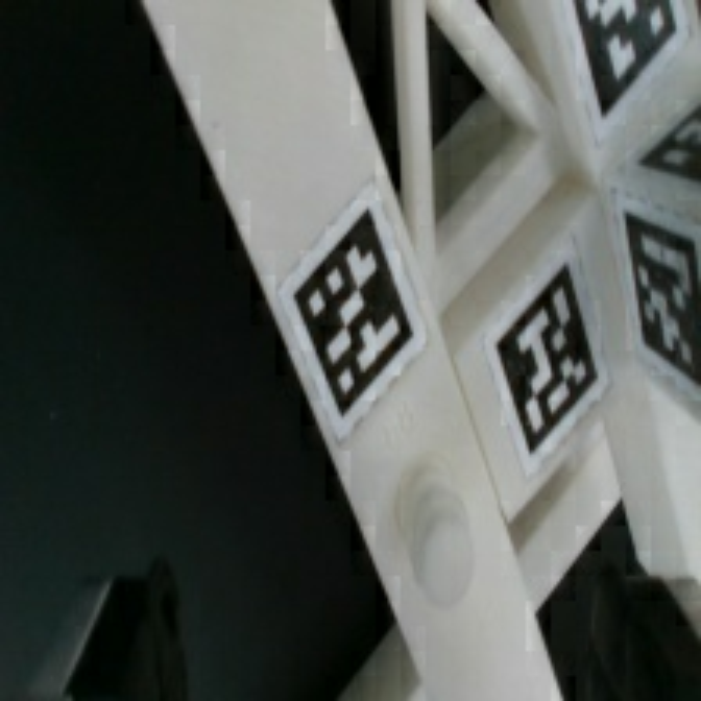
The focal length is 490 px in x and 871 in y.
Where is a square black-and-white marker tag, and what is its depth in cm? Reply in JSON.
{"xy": [352, 308], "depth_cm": 10.9}
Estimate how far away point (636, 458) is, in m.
0.14
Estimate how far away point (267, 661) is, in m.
0.24
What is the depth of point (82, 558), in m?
0.21
